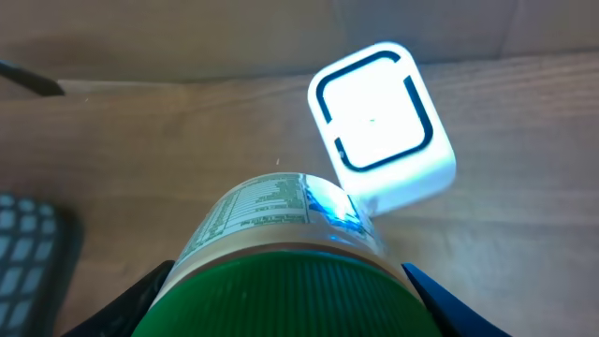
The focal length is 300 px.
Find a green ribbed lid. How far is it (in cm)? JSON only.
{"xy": [279, 293], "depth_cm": 5.5}
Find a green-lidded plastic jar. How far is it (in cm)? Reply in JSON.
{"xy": [287, 275], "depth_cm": 5.8}
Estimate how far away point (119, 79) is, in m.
0.493
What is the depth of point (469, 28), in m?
0.265
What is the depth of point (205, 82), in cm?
42.6
